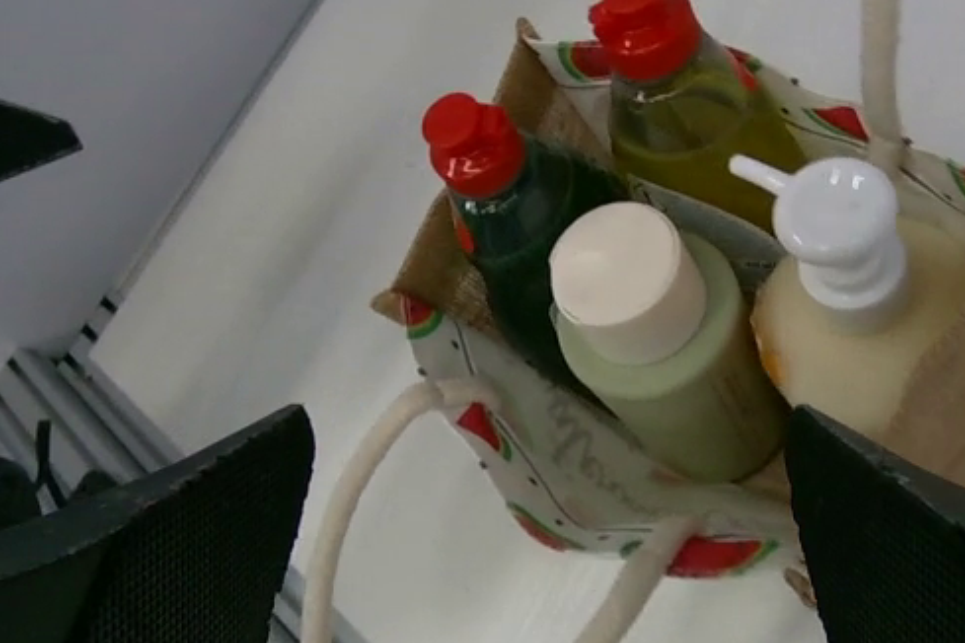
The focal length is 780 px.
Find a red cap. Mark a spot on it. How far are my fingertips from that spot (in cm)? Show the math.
Where the fingertips would meet: at (544, 419), depth ≈ 14.9 cm
Red cap: at (646, 22), depth ≈ 22.8 cm
Ahead = object depth - fingertip depth = 22.8 - 14.9 = 7.9 cm
Right of the fingertips ≈ 2.8 cm
Down from the fingertips ≈ -10.7 cm
Straight-line distance = √(ahead² + right² + down²) = √(7.9² + 2.8² + (-10.7)²) = 13.6 cm
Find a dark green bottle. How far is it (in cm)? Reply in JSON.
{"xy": [518, 188], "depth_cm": 26.1}
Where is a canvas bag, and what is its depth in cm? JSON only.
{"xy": [579, 486], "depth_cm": 29.8}
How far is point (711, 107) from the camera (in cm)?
25.1
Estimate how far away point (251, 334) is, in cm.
56.5
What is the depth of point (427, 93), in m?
0.58
